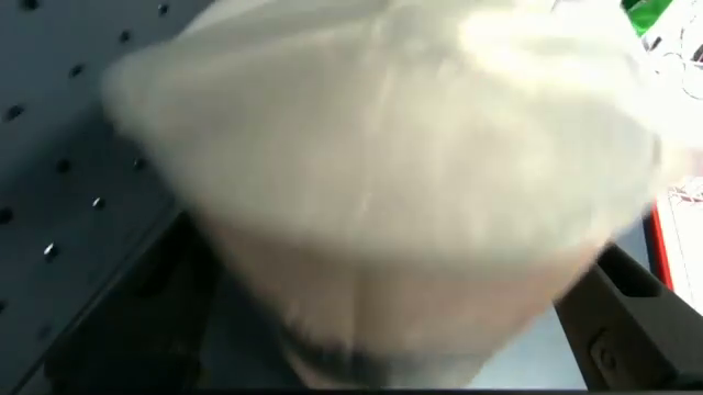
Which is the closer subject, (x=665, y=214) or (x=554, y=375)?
(x=554, y=375)

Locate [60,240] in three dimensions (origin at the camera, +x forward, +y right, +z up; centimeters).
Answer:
(14.8, -11.9, -1.6)

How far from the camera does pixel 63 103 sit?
0.135 meters

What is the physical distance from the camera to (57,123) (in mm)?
135

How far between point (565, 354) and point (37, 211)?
10.10 inches

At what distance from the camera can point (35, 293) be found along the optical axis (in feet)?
0.482

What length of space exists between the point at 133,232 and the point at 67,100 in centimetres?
6.9

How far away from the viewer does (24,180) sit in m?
0.130

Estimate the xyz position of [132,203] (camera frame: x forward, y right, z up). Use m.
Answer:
(0.174, -0.106, -0.001)

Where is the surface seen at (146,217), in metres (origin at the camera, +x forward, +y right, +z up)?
(0.185, -0.105, -0.008)

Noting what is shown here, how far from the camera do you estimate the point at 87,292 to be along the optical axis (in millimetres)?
168

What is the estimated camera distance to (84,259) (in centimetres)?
16.1

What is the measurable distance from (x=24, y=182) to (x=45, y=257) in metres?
0.033

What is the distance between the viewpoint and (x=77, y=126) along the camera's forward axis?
0.141 m

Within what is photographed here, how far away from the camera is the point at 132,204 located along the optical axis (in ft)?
0.573

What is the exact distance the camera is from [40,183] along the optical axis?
134mm

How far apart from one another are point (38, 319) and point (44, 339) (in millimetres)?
13

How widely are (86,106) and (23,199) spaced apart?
4.1cm

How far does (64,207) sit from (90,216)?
0.013 m
